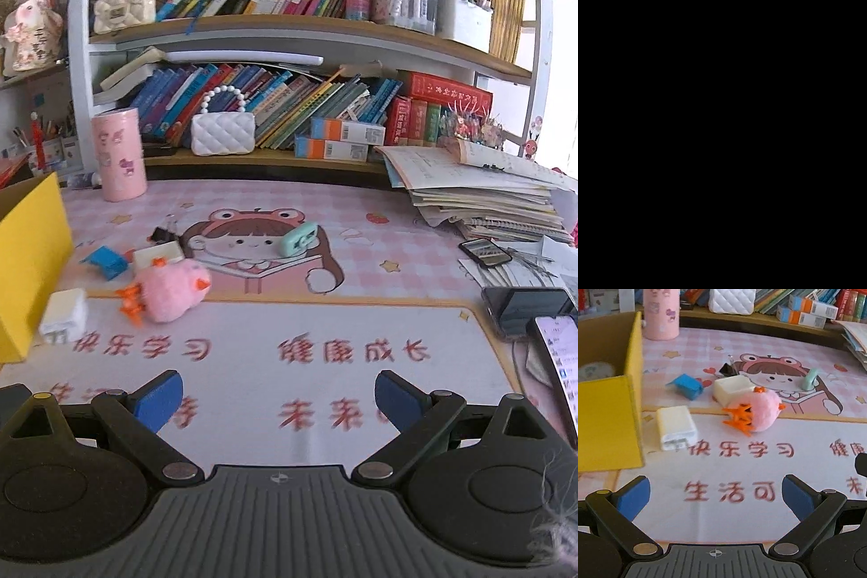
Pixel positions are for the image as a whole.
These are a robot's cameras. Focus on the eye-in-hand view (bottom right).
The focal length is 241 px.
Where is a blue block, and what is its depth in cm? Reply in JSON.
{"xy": [687, 386], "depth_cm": 35.8}
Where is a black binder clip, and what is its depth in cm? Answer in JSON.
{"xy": [728, 369], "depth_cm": 38.7}
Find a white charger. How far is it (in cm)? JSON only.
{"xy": [676, 427], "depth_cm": 28.4}
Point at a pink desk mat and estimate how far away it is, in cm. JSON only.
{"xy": [781, 466], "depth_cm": 28.5}
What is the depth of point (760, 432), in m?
0.33
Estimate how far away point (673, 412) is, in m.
0.30
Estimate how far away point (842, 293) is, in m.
0.62
